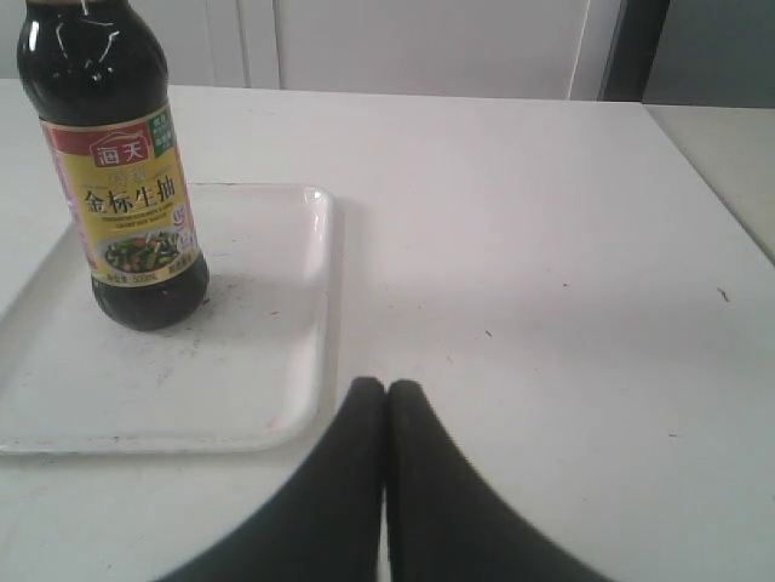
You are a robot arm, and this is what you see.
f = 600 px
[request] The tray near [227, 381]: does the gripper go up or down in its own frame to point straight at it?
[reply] The gripper should go down.
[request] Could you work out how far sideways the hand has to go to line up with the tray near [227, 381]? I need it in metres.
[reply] My estimate is 0.086 metres to the left.
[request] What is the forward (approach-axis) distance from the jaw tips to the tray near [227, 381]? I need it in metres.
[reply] 0.192 metres.
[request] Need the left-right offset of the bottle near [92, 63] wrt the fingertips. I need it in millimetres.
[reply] Roughly 130 millimetres to the left.
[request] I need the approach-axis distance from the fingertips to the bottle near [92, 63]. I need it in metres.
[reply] About 0.188 metres.
